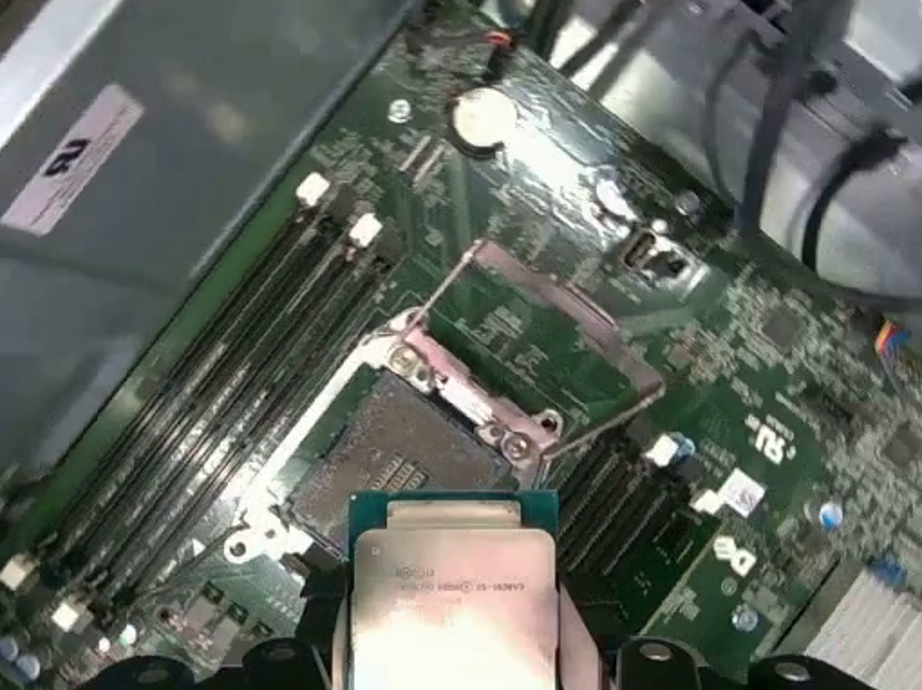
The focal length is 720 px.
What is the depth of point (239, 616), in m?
0.232
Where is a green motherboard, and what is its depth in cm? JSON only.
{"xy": [734, 456], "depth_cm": 24.1}
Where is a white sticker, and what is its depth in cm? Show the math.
Pixel: (100, 130)
Edges: (21, 230), (127, 95)
Size in pixels = √((127 - 21)² + (230 - 95)²) = 172 px
Physical size ≈ 3.0 cm
Distance from the camera = focal length × physical size / size in pixels = 720 × 3.0 / 172 = 12.6 cm
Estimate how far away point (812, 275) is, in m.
0.236
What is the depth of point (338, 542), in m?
0.231
